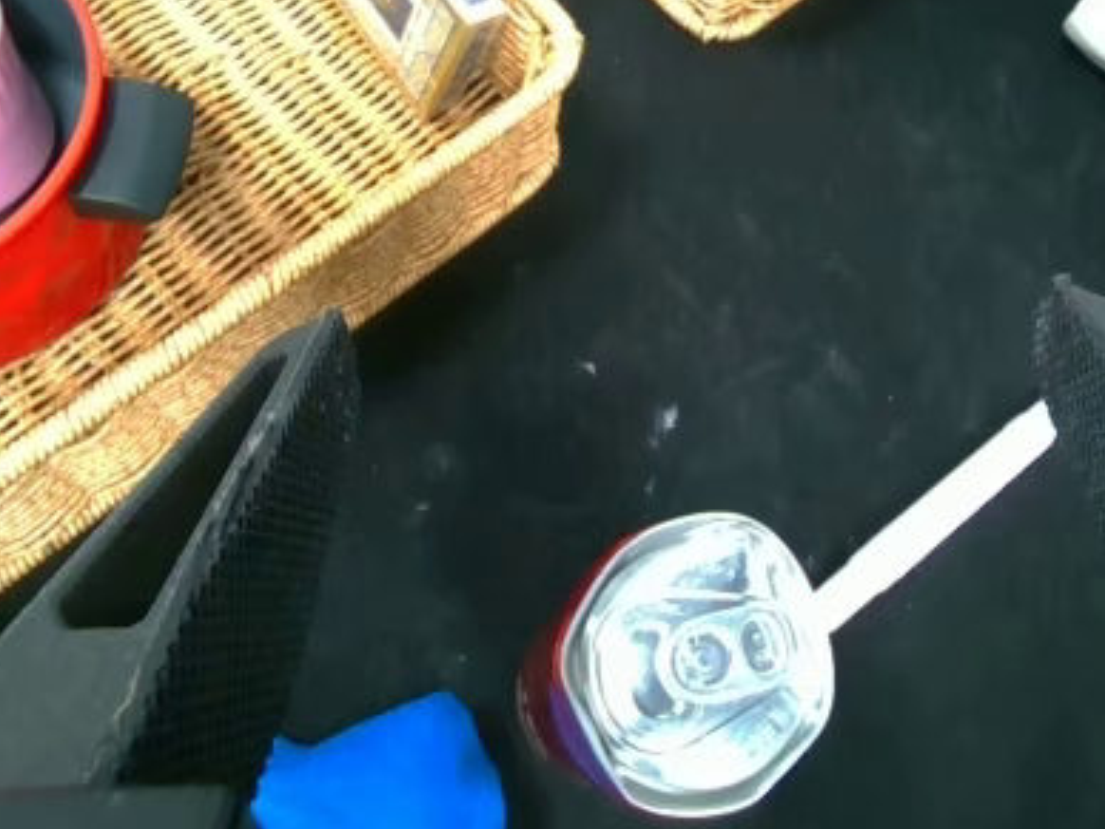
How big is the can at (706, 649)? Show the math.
Actual span ≈ 5.6 cm
Edge pixels: (602, 785), (785, 548)
Span in pixels = √((785 − 602)² + (785 − 548)²) = 299 px
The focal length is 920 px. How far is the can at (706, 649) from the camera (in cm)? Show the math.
Depth = focal length × actual span ÷ span in pixels = 920 × 5.6 ÷ 299 = 17.2 cm
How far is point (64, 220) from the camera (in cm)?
26.8
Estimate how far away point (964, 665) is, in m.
0.330
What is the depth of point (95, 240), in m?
0.288
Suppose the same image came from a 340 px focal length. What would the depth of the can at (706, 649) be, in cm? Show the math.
Depth = focal length × actual span ÷ span in pixels = 340 × 5.6 ÷ 299 = 6.4 cm
